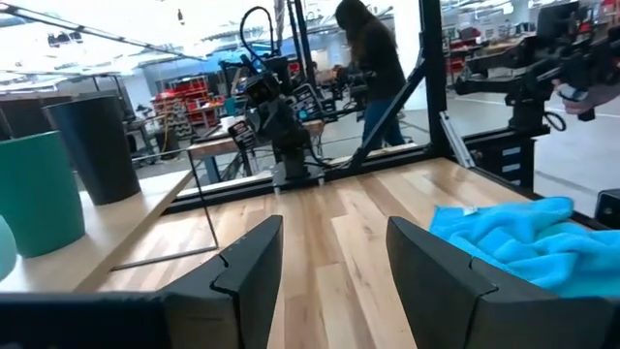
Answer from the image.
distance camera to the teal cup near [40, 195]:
27 centimeters
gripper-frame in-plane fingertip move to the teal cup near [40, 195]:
left by 25 centimeters and down by 5 centimeters
